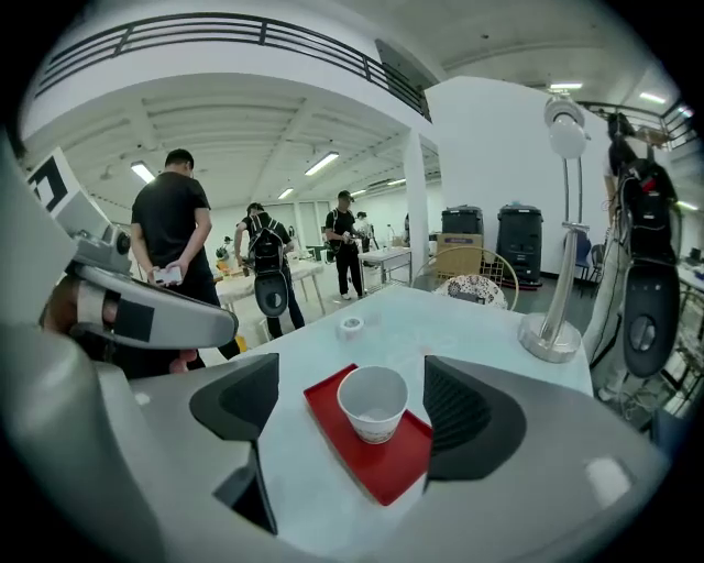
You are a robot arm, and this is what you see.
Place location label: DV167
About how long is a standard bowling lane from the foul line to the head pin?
It is about 18 metres, or 60 feet, long.
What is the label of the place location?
DV167
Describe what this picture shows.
A gripper reaches over a pale table with a white cup on a red tray, while several people in dark clothes stand in a large white room behind it.
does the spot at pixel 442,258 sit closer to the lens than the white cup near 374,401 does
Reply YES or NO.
NO
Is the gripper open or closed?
It is open.
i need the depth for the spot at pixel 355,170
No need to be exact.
4.1 m
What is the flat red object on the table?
It is a red tray.
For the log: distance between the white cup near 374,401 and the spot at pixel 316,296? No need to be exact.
2.8 m
